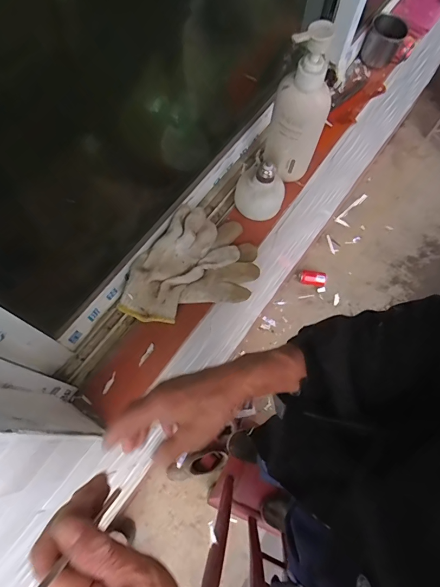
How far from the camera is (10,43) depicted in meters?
1.75

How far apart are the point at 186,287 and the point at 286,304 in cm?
111.5

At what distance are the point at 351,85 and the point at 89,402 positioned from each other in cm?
73.2

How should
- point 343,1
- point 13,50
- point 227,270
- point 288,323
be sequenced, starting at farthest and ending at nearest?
1. point 13,50
2. point 288,323
3. point 343,1
4. point 227,270

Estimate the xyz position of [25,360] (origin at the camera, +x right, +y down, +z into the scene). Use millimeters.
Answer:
(-227, 78, 445)

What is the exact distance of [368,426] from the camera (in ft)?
1.13

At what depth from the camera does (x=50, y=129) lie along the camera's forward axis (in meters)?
2.01

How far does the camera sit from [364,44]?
2.442 ft

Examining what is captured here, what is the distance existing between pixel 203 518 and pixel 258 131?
51.74 inches

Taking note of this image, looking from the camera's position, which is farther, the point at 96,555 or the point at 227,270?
the point at 227,270

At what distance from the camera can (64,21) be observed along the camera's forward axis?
5.878 ft

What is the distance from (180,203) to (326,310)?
1.18m

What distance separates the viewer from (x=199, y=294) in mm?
567

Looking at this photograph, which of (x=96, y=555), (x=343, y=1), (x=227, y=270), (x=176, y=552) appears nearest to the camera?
(x=96, y=555)

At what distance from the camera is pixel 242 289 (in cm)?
59.3

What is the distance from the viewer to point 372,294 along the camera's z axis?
1625 millimetres

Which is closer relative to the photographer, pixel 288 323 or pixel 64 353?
pixel 64 353

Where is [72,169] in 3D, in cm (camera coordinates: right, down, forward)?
(-82.4, -68.7, 219.0)

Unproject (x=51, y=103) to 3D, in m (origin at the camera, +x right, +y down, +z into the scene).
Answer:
(-0.830, -0.931, 1.954)

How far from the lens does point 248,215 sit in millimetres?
619

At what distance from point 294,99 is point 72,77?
1825mm

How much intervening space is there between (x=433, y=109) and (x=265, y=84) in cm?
150.6

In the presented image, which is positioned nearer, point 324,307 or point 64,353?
point 64,353
